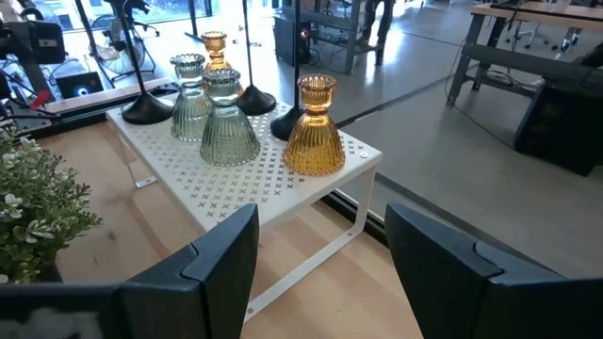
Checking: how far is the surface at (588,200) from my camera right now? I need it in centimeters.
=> It's about 187.7 centimeters away.
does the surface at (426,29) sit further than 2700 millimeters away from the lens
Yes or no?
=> yes
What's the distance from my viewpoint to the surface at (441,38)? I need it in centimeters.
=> It's 418.1 centimeters away.
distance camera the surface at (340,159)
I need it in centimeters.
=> The surface at (340,159) sits about 33.2 centimeters away.
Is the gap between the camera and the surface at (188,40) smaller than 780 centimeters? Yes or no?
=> yes
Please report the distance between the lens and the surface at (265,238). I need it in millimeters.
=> Approximately 430 millimeters.
